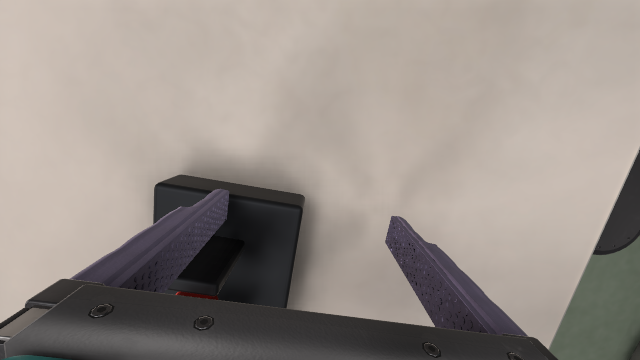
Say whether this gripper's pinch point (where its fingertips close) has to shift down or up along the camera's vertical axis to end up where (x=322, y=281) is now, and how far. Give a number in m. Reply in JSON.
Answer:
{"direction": "down", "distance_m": 0.075}

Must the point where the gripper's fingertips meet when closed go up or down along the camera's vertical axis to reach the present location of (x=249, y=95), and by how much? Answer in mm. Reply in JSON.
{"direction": "up", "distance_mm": 103}

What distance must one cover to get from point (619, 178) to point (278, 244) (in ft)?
1.045

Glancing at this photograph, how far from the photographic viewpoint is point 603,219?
9.78 inches

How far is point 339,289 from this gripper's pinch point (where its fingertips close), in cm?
10.7

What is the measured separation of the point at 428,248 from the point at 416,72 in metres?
0.148

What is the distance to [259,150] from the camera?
234 mm

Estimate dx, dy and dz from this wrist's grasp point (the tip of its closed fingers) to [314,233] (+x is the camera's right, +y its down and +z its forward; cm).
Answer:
(0.3, 2.3, 4.7)

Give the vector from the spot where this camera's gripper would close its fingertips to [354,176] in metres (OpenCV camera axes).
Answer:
(0.040, -0.033, 0.034)

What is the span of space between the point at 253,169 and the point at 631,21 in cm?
33.9

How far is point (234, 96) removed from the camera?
224mm

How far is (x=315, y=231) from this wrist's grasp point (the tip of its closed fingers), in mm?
51

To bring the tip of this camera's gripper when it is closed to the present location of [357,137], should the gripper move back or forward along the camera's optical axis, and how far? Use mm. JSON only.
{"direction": "forward", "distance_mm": 25}

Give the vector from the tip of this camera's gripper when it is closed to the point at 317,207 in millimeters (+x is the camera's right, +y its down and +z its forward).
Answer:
(6, -3, 40)

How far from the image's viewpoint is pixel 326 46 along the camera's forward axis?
21.5 cm

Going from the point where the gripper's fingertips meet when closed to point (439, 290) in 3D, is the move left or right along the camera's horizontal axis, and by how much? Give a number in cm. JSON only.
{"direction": "right", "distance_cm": 6.7}

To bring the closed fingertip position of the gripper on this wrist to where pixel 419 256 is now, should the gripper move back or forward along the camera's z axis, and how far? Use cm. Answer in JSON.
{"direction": "back", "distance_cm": 5.5}

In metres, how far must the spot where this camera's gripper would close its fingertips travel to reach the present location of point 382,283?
0.121

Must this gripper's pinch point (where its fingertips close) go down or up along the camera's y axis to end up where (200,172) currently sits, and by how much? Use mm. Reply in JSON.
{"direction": "up", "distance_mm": 37}

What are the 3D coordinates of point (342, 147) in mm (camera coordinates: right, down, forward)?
(20, -29, 234)
